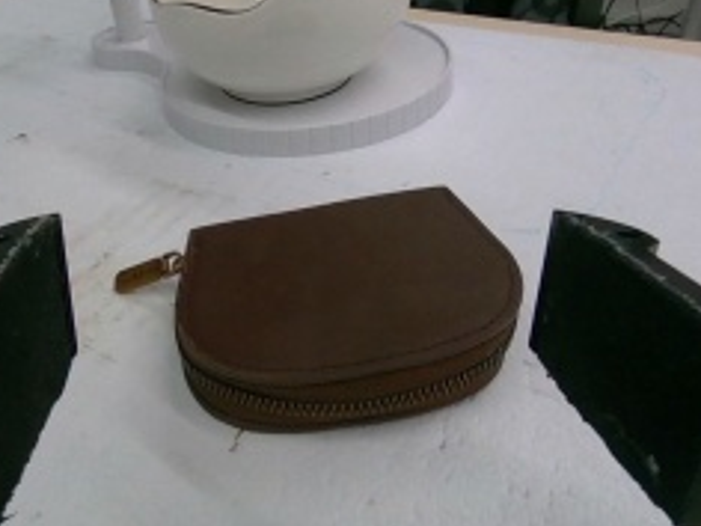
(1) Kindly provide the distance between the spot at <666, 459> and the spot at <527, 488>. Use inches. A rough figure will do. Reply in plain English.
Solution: The distance separating the spot at <666, 459> and the spot at <527, 488> is roughly 4 in.
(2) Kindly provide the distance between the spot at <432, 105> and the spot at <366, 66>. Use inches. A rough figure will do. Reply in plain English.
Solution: The distance separating the spot at <432, 105> and the spot at <366, 66> is roughly 2 in.
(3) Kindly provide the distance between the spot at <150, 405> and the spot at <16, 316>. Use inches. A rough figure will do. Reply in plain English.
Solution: The distance separating the spot at <150, 405> and the spot at <16, 316> is roughly 5 in.
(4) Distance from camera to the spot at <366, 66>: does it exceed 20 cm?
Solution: yep
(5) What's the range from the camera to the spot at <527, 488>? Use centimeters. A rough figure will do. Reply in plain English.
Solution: The spot at <527, 488> sits 18 cm from the camera.
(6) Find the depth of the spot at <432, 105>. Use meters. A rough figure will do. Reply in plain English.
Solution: From where the picture was taken, the spot at <432, 105> is about 0.34 m away.
